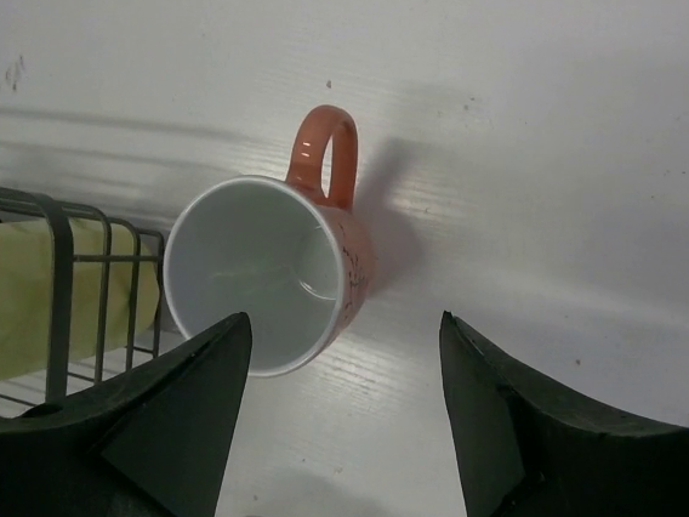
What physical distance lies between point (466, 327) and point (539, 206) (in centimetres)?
14.6

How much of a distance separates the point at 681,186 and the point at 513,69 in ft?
0.337

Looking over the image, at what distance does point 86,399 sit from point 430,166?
0.723 ft

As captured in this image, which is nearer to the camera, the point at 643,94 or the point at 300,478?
the point at 643,94

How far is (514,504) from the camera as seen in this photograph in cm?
7.4

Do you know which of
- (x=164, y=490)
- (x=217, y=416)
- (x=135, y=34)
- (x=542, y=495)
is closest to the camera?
(x=542, y=495)

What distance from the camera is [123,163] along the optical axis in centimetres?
33.2

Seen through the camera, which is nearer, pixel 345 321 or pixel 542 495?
pixel 542 495

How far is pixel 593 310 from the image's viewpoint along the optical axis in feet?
0.809

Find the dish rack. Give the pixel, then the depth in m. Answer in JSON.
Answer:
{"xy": [61, 294], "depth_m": 0.210}

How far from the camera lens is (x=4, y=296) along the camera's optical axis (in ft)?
0.701

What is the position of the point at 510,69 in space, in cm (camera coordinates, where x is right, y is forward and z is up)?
(8.8, 25.2, 10.0)

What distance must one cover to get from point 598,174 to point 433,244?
9.3cm

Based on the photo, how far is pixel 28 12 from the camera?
0.347 metres

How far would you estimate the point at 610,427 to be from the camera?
64 mm

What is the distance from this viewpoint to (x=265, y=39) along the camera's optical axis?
0.293 metres

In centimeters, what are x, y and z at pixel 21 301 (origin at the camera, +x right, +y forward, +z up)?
(-14.7, 21.9, -2.0)

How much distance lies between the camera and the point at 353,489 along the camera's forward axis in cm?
29.5

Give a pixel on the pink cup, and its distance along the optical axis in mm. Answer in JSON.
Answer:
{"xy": [272, 272], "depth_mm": 252}
